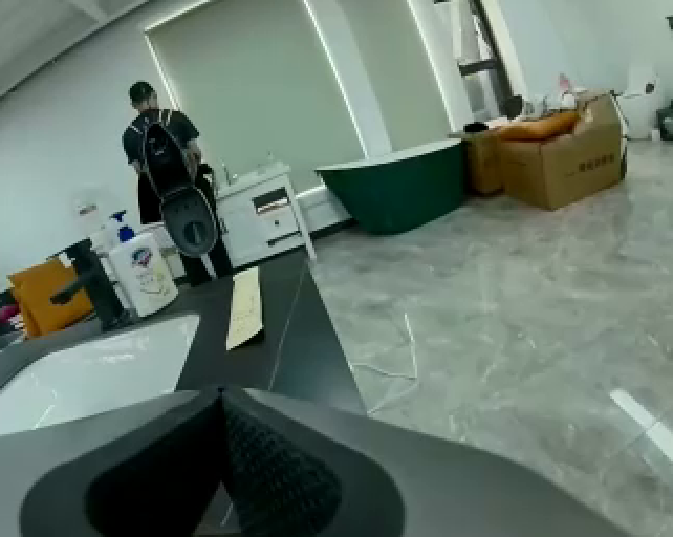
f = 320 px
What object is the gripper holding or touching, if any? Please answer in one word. Nothing
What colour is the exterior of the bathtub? The exterior of the bathtub is dark green.
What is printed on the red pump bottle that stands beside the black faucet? The pump bottle is white, not red.
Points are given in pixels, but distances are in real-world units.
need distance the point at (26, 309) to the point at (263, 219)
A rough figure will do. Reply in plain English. Best guess: 192 centimeters.
